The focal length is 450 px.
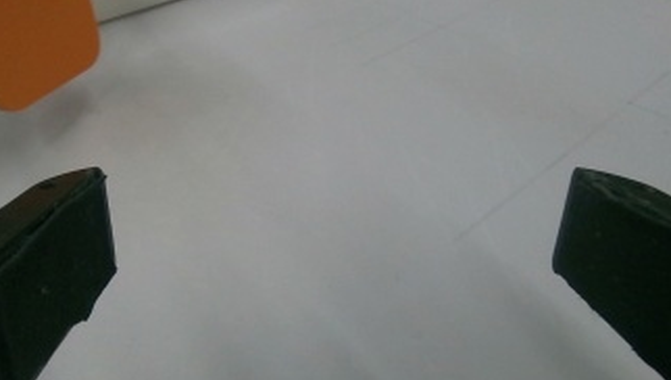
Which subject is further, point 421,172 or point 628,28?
point 628,28

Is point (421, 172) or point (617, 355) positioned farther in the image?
point (421, 172)

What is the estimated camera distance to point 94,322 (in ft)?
0.507

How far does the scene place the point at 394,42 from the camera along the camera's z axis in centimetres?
28.9

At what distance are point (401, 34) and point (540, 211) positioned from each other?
15.7 cm

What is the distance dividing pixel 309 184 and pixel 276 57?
0.379 feet

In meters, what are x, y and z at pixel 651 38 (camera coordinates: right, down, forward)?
(0.189, -0.091, 0.286)

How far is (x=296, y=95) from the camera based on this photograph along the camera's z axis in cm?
25.0

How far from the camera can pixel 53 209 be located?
7.0 centimetres

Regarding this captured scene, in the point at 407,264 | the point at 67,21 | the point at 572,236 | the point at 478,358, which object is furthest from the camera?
the point at 67,21

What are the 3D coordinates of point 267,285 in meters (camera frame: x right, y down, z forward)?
(-0.025, 0.035, 0.166)

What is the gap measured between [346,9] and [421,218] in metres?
0.199

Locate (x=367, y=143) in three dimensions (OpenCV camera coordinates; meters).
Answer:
(0.015, -0.023, 0.221)

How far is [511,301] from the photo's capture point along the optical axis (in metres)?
0.163

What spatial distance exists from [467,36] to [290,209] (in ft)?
0.588

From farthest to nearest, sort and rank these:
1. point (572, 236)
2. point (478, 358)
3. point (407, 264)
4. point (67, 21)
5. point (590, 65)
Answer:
point (590, 65) → point (67, 21) → point (407, 264) → point (478, 358) → point (572, 236)

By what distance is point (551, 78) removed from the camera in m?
0.258

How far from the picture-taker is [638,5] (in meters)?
0.319

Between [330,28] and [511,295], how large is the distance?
0.699 feet

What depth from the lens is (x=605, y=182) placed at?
0.286 ft

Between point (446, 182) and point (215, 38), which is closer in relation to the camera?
point (446, 182)

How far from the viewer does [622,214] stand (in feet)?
0.268

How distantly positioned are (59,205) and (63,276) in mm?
12
